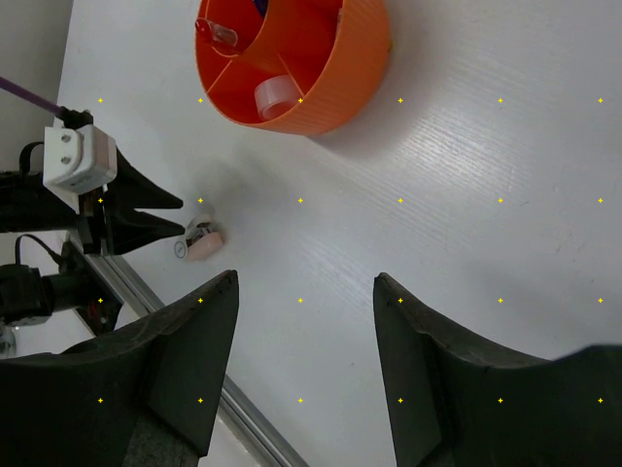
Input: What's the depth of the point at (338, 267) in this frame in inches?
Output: The point at (338, 267) appears at a camera distance of 14.5 inches.
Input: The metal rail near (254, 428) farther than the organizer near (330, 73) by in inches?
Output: Relative to the organizer near (330, 73), the metal rail near (254, 428) is further back by 7.8 inches.
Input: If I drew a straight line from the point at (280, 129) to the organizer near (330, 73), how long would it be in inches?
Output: The point at (280, 129) and the organizer near (330, 73) sit about 2.5 inches from each other.
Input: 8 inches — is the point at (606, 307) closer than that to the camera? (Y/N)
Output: N
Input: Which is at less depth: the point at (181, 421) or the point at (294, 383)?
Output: The nearer to the camera, of the point at (181, 421) and the point at (294, 383), is the point at (181, 421).
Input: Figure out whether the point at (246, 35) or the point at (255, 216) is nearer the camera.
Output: The point at (255, 216) and the point at (246, 35) differ in depth, and the closer of them is the point at (246, 35).
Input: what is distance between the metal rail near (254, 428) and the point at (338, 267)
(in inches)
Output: The Euclidean distance from the metal rail near (254, 428) to the point at (338, 267) measures 9.4 inches.
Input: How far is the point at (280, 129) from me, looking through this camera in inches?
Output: The distance between the camera and the point at (280, 129) comes out to 11.7 inches.
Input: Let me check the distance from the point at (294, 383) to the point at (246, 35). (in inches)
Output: Taking depth into account, the point at (294, 383) and the point at (246, 35) are 13.2 inches apart.
